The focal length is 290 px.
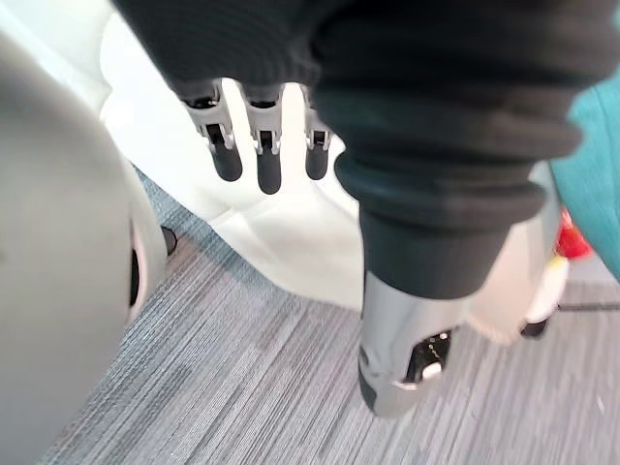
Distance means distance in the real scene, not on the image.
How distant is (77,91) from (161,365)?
44.3cm

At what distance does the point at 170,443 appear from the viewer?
52.8 centimetres

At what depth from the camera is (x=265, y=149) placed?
0.163 metres

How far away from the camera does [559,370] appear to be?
1.175 meters

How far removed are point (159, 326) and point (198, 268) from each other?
0.121m

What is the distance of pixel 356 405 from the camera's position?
2.411 feet

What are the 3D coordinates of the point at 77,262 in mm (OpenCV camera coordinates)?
(-142, 13, 175)

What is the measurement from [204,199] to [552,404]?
1.556 metres

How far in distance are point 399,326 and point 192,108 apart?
4.38 inches

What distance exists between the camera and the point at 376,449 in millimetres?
755

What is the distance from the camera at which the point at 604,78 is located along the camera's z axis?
51mm

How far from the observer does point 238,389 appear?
59.4cm

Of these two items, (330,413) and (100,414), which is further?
(330,413)

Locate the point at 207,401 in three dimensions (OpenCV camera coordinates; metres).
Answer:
(-0.209, 0.310, 0.563)

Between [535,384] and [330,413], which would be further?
[535,384]

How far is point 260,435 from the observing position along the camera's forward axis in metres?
0.610

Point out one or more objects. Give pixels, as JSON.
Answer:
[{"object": "blue cushion", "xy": [594, 173]}]

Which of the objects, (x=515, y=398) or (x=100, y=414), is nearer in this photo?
(x=100, y=414)
